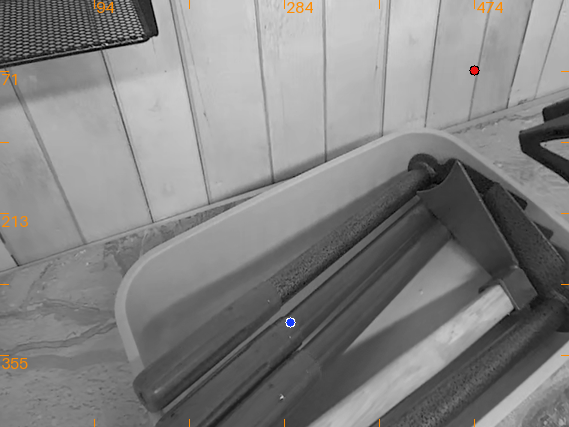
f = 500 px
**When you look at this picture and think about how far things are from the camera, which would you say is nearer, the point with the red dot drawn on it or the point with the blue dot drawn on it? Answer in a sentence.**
the point with the blue dot drawn on it

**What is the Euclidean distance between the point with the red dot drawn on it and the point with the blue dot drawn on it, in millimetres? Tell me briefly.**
Straight line: 404 mm.

